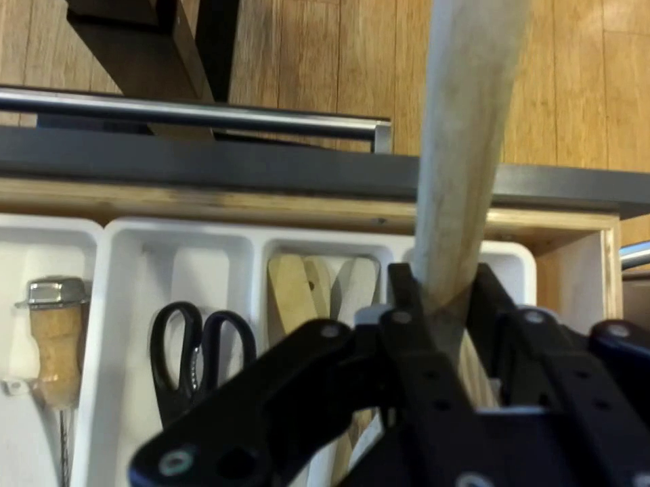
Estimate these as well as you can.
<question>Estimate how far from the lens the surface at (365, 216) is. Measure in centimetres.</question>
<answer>30.1 cm</answer>
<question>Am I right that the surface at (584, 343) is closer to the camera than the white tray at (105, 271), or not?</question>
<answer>yes</answer>
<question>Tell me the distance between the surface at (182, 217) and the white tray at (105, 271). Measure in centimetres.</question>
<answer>5.7 cm</answer>
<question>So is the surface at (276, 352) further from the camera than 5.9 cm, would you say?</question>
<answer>yes</answer>
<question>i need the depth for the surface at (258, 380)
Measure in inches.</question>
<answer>4.0 in</answer>
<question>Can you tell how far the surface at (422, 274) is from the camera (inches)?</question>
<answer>6.1 in</answer>
